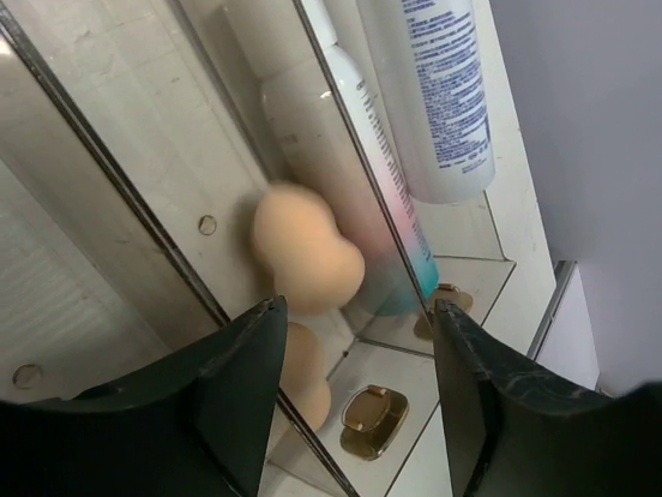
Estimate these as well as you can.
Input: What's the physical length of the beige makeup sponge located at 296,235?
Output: 56 millimeters
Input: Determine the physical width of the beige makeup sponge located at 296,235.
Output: 32 millimeters
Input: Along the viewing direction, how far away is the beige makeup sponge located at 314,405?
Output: 202 millimeters
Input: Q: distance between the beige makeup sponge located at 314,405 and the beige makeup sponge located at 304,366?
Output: 20 millimeters
